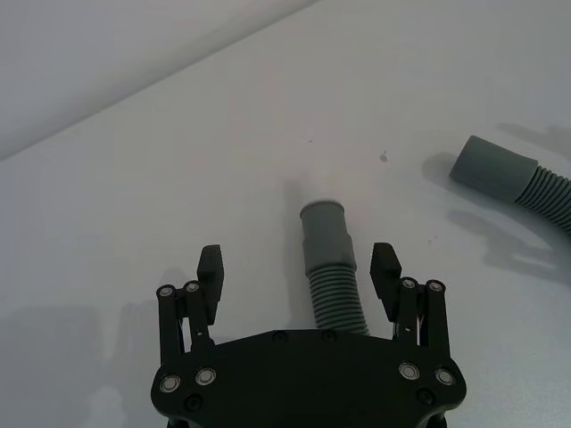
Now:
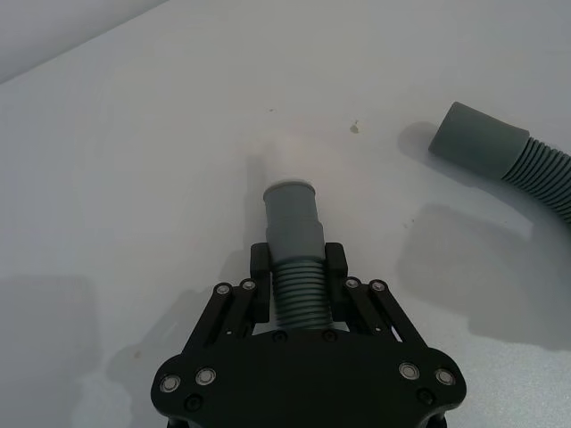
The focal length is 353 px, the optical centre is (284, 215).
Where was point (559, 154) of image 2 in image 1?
[565, 181]
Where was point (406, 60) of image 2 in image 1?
[428, 99]
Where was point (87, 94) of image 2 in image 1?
[159, 128]
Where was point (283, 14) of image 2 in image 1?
[320, 61]
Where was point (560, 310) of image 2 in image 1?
out of view
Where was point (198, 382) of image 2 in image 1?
on the gripper
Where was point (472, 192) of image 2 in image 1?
[489, 213]
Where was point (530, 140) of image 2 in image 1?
[538, 168]
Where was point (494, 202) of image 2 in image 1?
[510, 223]
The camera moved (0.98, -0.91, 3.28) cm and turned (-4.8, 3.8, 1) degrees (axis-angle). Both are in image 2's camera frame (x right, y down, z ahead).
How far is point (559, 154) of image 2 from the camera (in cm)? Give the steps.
In image 1: (565, 181)
Lens distortion: small
Corrected for the turn = (565, 181) rotated by (4.8, -3.8, -1) degrees = (531, 149)
Shift in x = 531 - 559 = -28 px
Pixels from centre = 531 - 284 = 247 px
Depth = (focal length × move right - pixels from centre × move ahead) / shift = (353 × 0.98 - 247 × 3.28) / (-28) = (345.94 - 810.16) / (-28) = -464.22 / (-28) = 16.6 cm
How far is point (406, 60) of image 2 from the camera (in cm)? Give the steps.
In image 1: (428, 99)
Lens distortion: small
Corrected for the turn = (428, 99) rotated by (4.8, -3.8, -1) degrees = (403, 66)
Shift in y = 66 - 60 = 6 px, too small to triangulate
Estimated depth ≈ 24.1 cm
